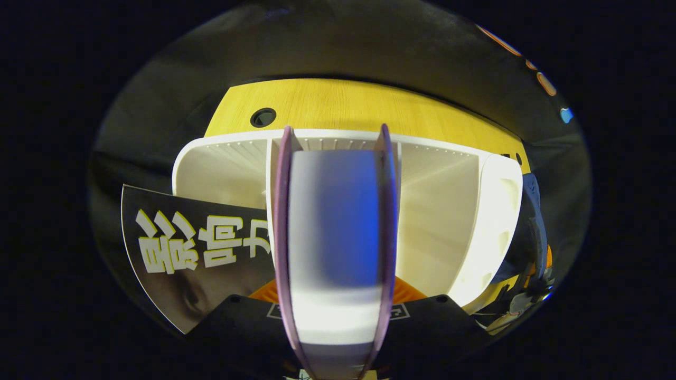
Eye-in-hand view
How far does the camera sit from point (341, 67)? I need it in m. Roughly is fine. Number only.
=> 0.25
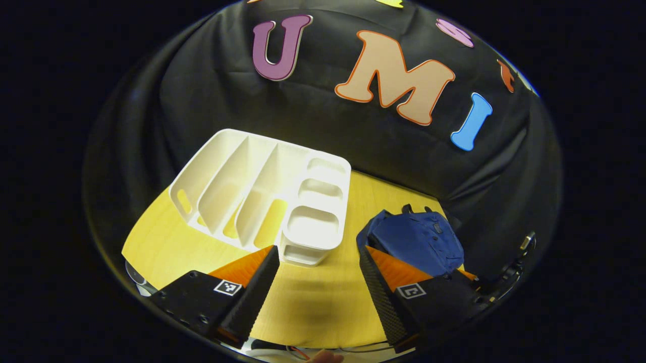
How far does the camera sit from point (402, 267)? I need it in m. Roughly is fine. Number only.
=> 0.10
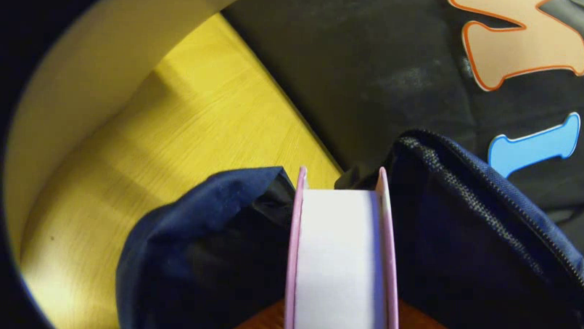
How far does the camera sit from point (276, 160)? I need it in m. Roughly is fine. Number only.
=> 0.35
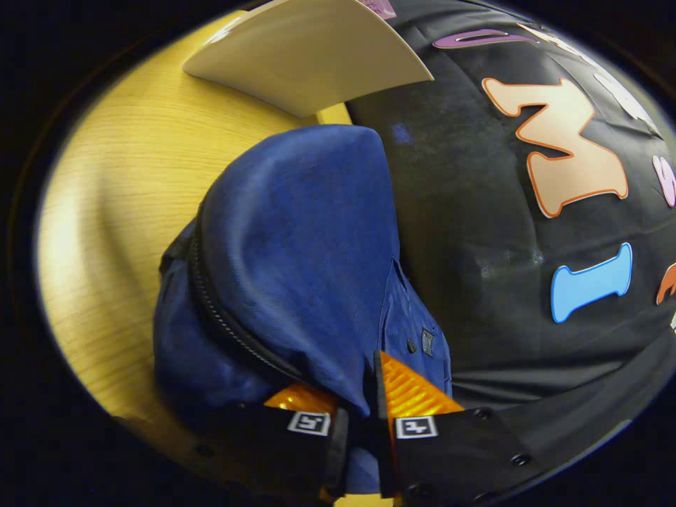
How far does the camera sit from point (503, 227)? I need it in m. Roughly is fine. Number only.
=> 0.36
